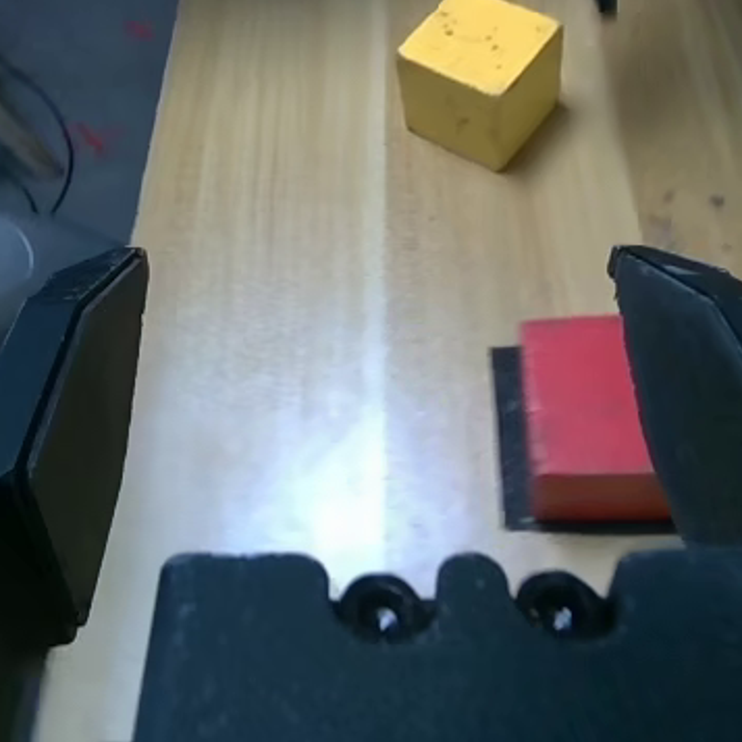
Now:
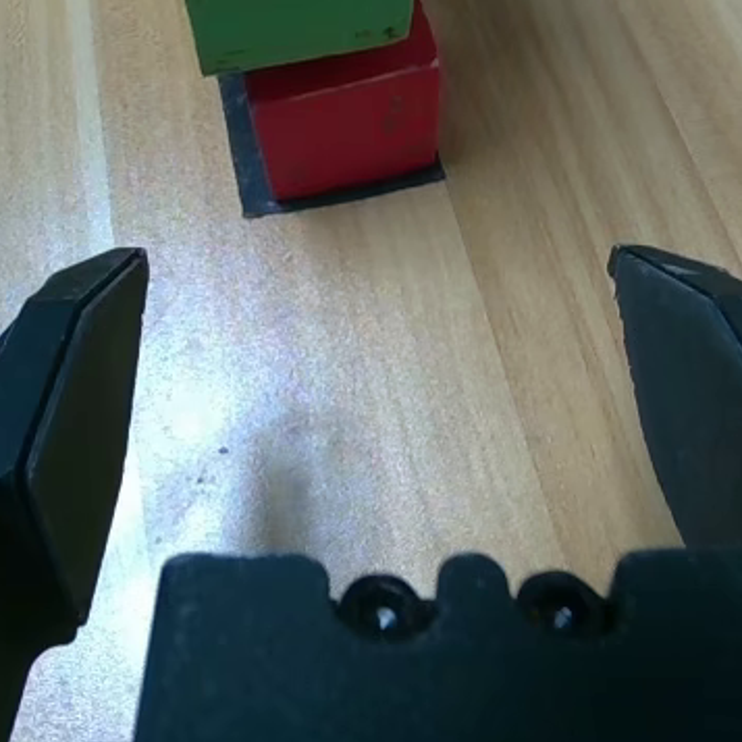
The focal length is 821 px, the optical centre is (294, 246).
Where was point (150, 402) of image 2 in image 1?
hidden
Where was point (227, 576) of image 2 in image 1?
on the gripper
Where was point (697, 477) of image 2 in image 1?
on the gripper
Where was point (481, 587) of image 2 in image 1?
on the gripper
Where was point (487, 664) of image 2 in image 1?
on the gripper
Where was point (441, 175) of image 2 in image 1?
hidden
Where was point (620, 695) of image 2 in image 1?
on the gripper
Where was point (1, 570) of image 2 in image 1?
on the gripper
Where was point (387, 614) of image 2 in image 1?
on the gripper
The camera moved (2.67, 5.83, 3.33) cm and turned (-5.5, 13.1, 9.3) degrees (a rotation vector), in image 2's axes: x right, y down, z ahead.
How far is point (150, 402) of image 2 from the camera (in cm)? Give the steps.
In image 1: hidden, so can't triangulate
Estimated depth ≈ 17.7 cm
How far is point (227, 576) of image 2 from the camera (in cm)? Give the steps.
In image 1: it moves with the camera, so can't triangulate
Estimated depth ≈ 6.2 cm
